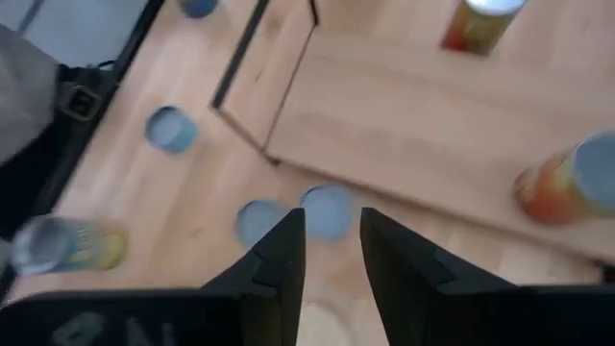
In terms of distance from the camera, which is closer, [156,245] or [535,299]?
[535,299]

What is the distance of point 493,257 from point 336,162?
21.4 centimetres

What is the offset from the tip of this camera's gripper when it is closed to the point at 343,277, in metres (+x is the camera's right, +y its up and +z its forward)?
(0.034, -0.110, 0.276)

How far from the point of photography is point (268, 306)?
46mm

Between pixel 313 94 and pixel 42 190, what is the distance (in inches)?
17.70

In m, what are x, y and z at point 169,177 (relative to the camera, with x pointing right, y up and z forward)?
(-0.202, -0.007, 0.457)

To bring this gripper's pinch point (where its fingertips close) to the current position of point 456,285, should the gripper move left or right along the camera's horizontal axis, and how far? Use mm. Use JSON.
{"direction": "right", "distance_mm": 17}

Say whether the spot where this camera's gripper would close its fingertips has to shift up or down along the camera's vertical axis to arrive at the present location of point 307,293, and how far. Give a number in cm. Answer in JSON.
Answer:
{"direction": "down", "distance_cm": 13.1}

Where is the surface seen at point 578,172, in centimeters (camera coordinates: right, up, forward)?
(21.1, 0.0, 24.1)

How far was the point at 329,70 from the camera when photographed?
410 mm

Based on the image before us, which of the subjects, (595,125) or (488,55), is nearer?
(595,125)

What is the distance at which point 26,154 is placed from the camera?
514 millimetres

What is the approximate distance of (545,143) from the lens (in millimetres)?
344

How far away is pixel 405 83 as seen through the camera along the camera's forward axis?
1.272 ft

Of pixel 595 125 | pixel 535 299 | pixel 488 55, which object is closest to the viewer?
pixel 535 299

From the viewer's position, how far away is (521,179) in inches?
13.02

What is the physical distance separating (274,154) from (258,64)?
0.569 ft

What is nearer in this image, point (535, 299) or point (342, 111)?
point (535, 299)

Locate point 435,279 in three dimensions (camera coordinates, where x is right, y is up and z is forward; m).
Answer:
(0.025, -0.021, 0.061)

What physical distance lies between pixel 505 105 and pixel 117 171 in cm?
54.0

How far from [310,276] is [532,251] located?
0.262m

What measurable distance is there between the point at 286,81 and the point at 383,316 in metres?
0.424

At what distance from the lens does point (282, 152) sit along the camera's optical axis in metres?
0.390

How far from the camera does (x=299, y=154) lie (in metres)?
0.386

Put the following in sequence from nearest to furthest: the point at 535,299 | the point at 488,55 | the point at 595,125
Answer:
the point at 535,299
the point at 595,125
the point at 488,55

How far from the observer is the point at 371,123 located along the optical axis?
381 mm

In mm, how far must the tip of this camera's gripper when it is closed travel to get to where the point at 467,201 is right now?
285
